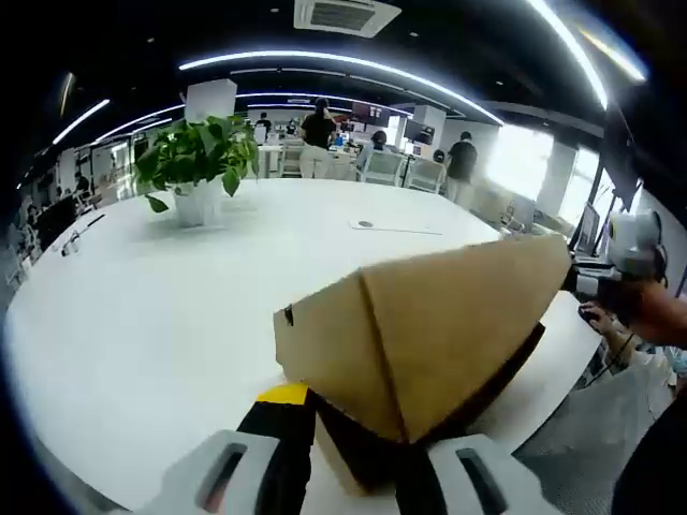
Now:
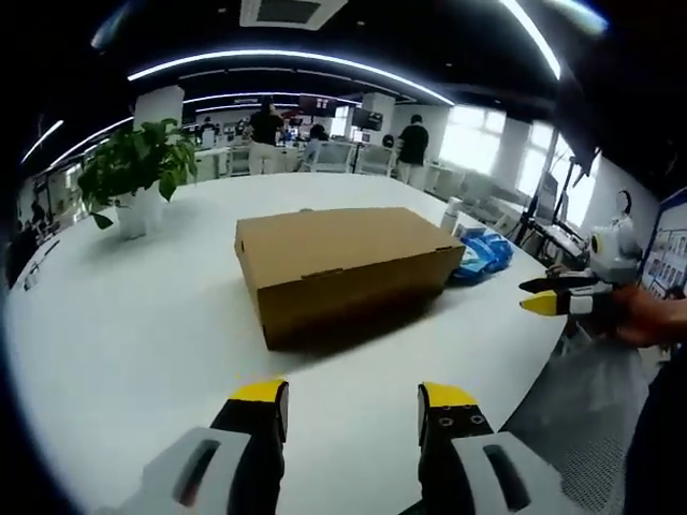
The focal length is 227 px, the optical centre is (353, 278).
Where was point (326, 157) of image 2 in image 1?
[377, 166]
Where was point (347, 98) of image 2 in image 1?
[399, 108]
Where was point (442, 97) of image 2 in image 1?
[492, 115]
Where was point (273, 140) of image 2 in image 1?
[325, 143]
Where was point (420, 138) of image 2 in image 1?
[468, 156]
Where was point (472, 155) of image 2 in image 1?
[519, 177]
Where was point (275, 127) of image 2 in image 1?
[328, 131]
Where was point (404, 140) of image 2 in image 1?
[453, 156]
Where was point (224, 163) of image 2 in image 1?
[276, 161]
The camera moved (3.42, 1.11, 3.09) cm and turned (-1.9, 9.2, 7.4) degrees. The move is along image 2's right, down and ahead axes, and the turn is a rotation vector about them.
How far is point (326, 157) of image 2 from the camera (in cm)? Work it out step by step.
Match in image 1: (377, 166)
Lens distortion: too large to triangulate
Depth ≈ 249.5 cm
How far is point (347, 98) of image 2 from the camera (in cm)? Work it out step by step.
Match in image 1: (399, 108)
Lens distortion: too large to triangulate
Depth ≈ 465.4 cm
